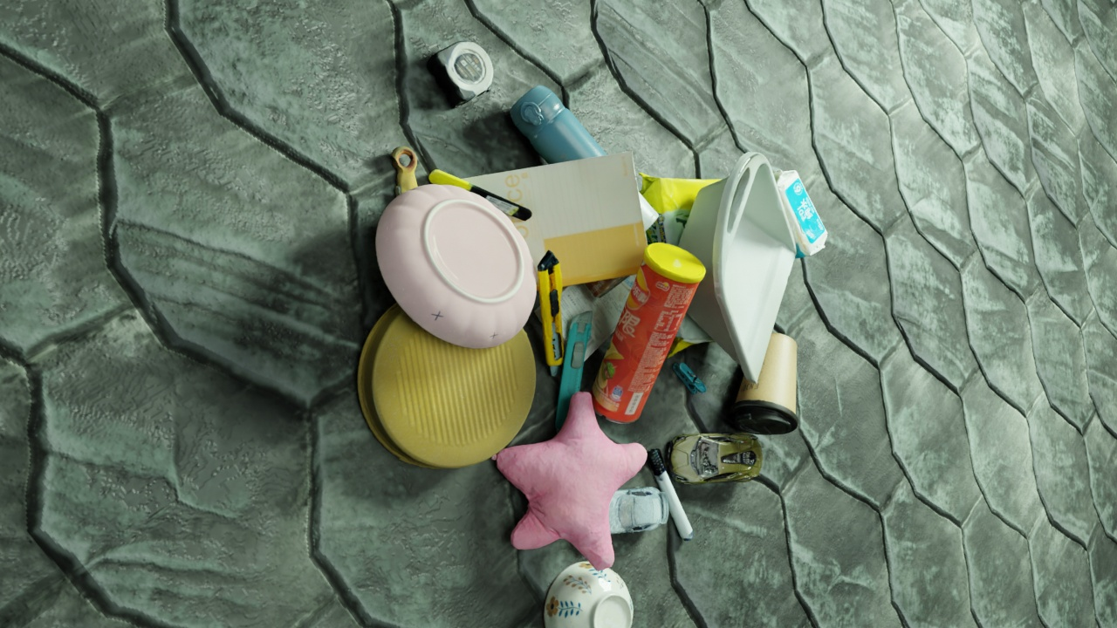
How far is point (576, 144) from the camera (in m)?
0.947
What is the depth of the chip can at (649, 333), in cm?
93.2
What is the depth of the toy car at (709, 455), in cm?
108.1
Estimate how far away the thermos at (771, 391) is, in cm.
112.5
